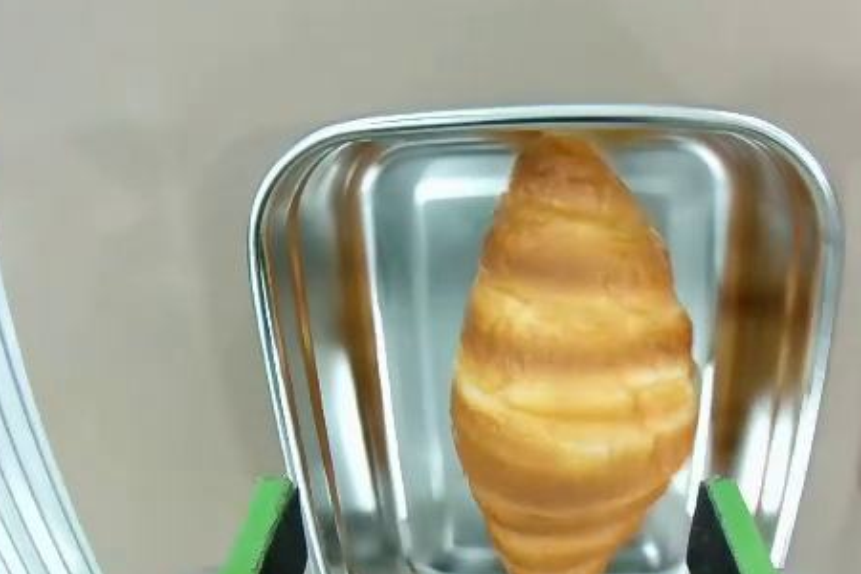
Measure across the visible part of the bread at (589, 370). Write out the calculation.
Physical size ≈ 6.3 cm
Endpoints: (454, 370), (697, 370)
Size in the image = 697 - 454 = 243 px
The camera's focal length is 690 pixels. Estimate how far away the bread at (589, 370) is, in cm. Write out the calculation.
Depth = focal length · physical size / size in the image = 690 · 6.3 / 243 = 17.9 cm
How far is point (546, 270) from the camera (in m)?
0.163
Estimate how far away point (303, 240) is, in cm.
16.2
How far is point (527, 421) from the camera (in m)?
0.167
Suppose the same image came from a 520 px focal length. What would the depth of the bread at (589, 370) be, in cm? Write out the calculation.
Depth = focal length · physical size / size in the image = 520 · 6.3 / 243 = 13.5 cm
